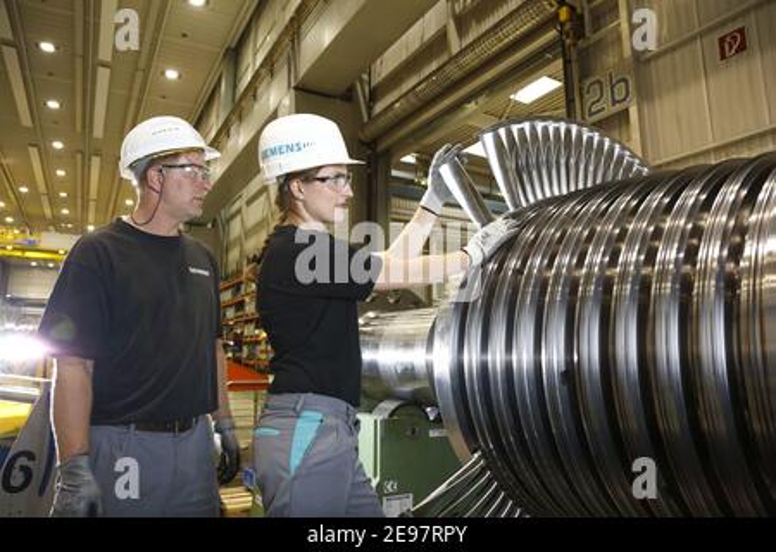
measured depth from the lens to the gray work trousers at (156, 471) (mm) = 2045
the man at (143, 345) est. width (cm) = 49
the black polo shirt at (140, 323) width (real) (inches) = 21
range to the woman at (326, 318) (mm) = 1880
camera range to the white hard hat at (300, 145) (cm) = 196
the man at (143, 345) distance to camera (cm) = 207
